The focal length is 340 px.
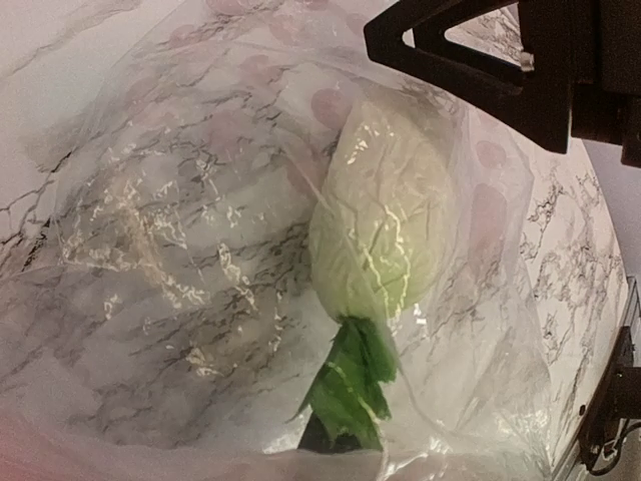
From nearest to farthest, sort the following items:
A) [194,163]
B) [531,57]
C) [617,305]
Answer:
[531,57] → [194,163] → [617,305]

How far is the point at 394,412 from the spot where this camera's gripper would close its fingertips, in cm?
6.9

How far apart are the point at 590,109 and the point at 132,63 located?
0.586 ft

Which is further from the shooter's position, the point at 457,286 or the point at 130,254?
the point at 457,286

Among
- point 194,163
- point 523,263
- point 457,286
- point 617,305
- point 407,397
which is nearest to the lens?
point 194,163

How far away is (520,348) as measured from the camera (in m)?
0.203

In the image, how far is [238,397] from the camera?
12.0cm

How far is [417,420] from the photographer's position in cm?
15.4

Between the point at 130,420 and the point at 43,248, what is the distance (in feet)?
0.237

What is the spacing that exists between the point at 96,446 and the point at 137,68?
15.9cm

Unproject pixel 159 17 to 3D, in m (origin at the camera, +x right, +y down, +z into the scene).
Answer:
(-0.086, -0.118, 0.132)

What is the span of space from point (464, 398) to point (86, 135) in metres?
0.230

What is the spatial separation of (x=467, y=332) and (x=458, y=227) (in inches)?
2.42

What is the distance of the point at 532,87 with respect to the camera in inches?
2.91

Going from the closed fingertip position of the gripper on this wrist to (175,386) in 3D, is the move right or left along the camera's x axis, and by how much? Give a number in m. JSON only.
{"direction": "left", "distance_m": 0.057}

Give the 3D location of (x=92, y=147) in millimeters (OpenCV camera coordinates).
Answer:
(-95, -40, 111)

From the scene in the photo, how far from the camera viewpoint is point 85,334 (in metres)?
0.099

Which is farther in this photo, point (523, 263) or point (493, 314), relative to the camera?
point (523, 263)

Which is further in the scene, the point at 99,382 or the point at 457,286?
the point at 457,286

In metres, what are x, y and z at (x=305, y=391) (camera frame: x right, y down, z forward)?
(-0.009, 0.060, 0.132)

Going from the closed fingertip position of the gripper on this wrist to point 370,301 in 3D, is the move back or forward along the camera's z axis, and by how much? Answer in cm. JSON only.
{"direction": "forward", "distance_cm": 2.1}

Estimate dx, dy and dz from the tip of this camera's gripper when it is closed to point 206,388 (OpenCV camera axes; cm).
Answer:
(-4.7, 0.0, 2.3)

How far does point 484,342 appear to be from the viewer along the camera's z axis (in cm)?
18.6

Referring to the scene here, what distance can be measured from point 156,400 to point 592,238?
1.389 ft

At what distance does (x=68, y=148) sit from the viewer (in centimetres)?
10.6

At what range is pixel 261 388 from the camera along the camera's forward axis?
125mm

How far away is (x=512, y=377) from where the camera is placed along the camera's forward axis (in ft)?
0.636
